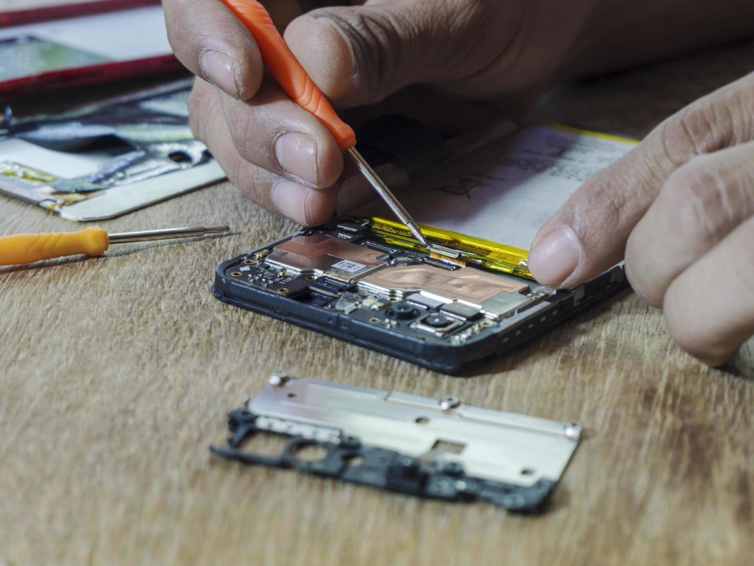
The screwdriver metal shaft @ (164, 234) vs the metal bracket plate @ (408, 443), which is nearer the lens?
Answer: The metal bracket plate
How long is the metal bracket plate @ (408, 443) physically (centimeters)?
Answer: 6.1cm
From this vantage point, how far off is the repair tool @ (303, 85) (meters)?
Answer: 0.326m
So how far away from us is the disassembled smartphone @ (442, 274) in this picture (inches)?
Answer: 11.5in
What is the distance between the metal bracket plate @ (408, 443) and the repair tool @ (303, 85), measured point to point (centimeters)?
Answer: 11.5cm
